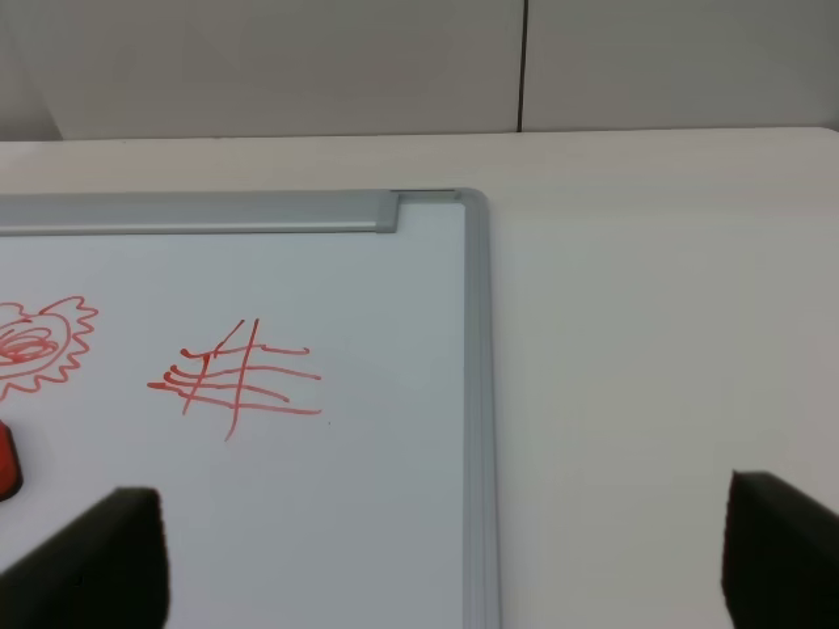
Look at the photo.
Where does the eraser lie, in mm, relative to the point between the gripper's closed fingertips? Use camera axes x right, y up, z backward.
(-234, -53, -329)
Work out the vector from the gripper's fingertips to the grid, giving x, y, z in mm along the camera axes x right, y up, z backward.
(-118, -11, -380)
